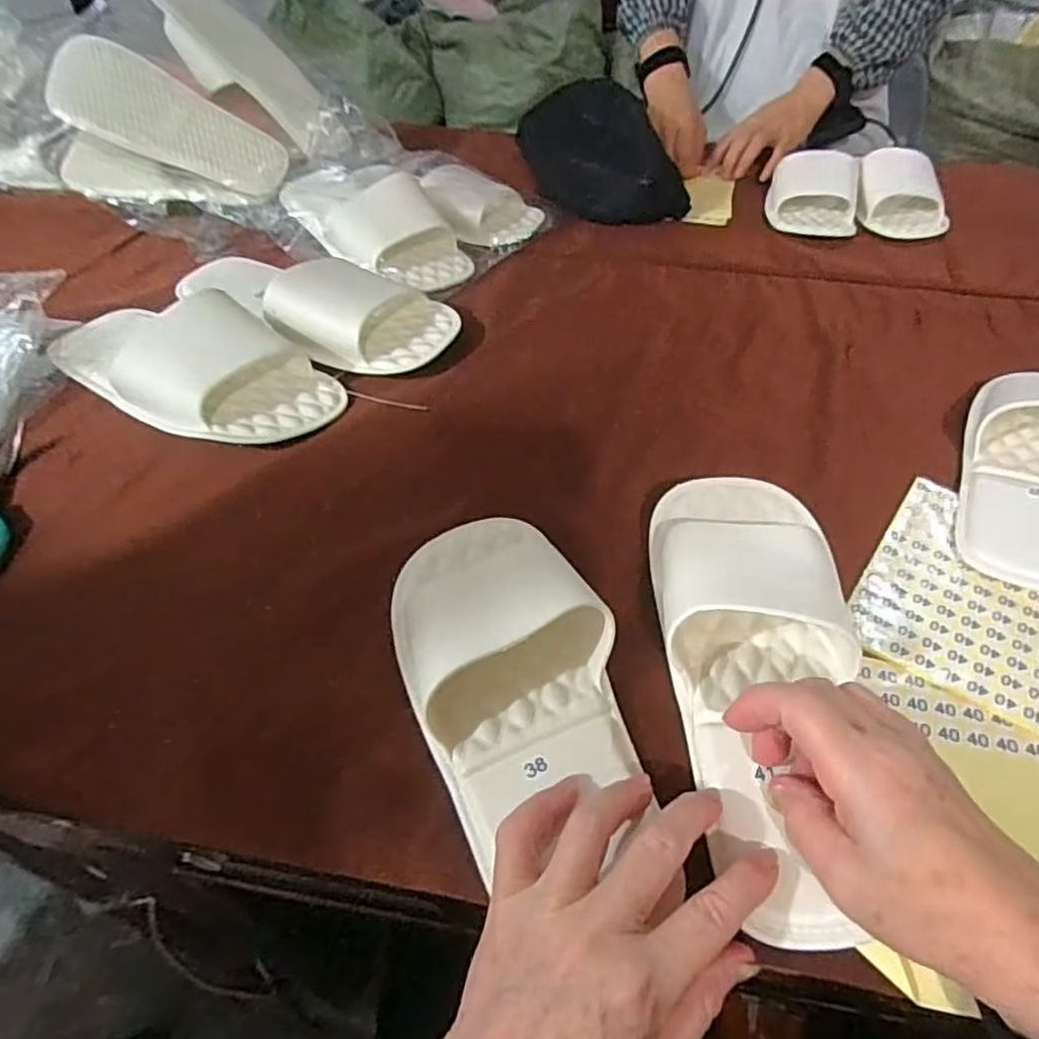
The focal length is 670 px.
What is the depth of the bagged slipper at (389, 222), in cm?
66.3
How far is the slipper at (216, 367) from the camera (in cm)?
49.8
